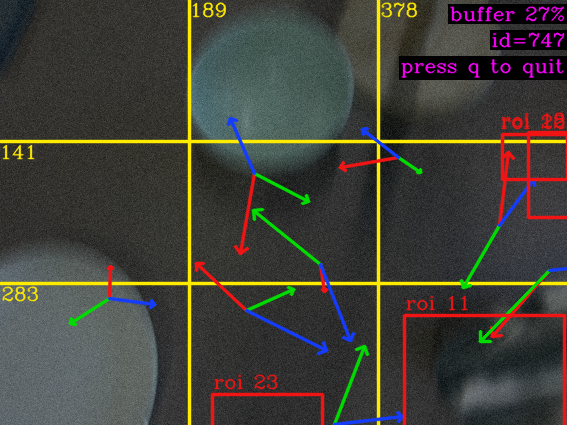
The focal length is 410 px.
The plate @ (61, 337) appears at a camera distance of 35.0 cm.
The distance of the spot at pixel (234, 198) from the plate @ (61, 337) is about 19.0 cm.
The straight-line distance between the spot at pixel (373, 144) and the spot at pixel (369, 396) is 20.4 cm.
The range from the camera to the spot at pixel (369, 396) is 31.2 cm.
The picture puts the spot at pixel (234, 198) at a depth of 35.8 cm.
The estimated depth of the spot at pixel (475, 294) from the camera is 31.8 cm.
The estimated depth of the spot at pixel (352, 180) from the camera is 34.8 cm.
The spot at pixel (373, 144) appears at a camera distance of 35.2 cm.
